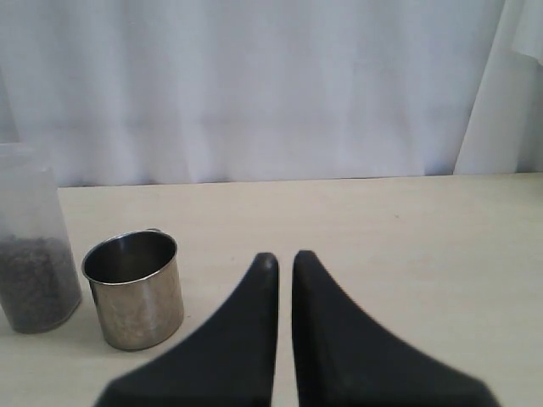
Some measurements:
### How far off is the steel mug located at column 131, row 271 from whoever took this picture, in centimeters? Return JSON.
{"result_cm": 44.1}

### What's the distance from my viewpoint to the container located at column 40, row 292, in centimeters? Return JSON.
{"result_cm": 40.1}

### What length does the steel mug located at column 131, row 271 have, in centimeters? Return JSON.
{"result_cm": 11.3}

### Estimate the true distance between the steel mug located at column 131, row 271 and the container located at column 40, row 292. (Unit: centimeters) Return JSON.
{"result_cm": 8.3}

